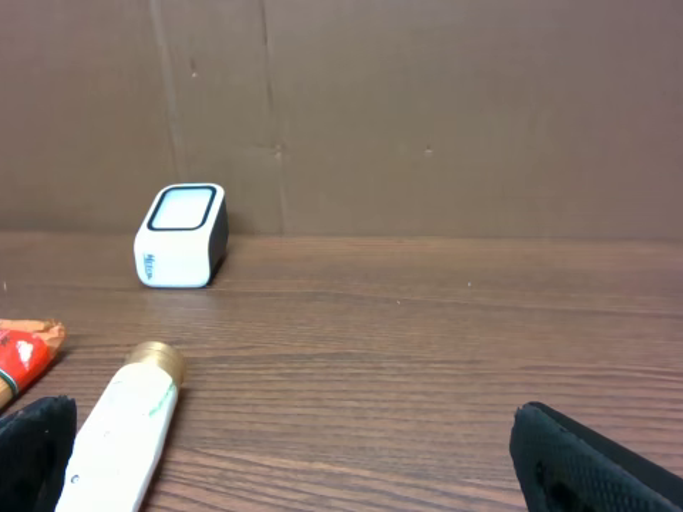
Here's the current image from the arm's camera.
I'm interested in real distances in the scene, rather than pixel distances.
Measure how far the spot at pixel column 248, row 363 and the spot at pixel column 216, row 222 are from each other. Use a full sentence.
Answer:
The segment joining the spot at pixel column 248, row 363 and the spot at pixel column 216, row 222 has a length of 203 mm.
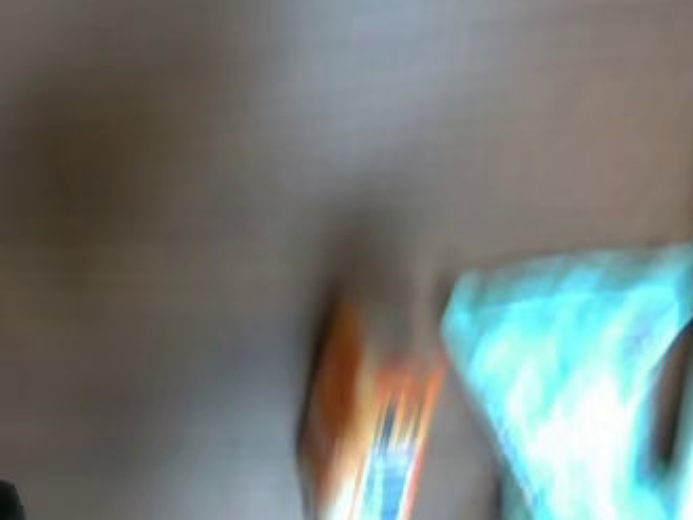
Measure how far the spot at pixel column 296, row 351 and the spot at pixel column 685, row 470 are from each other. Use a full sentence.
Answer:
The segment joining the spot at pixel column 296, row 351 and the spot at pixel column 685, row 470 has a length of 144 mm.
